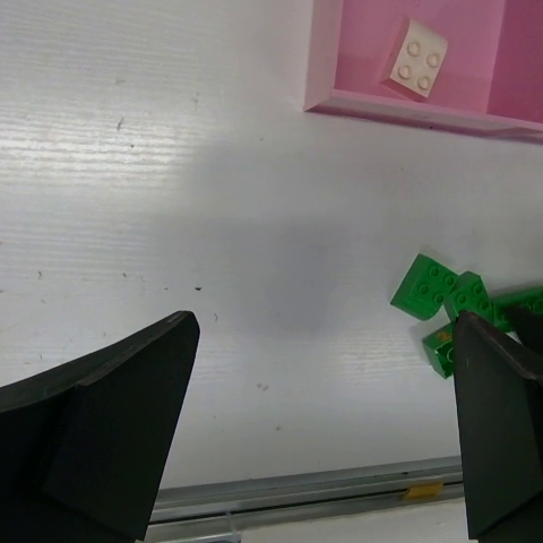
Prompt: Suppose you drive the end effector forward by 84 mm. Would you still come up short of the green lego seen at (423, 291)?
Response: Yes

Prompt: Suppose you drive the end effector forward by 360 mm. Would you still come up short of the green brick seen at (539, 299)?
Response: No

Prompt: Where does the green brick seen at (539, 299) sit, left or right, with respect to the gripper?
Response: right

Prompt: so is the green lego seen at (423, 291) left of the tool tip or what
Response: No

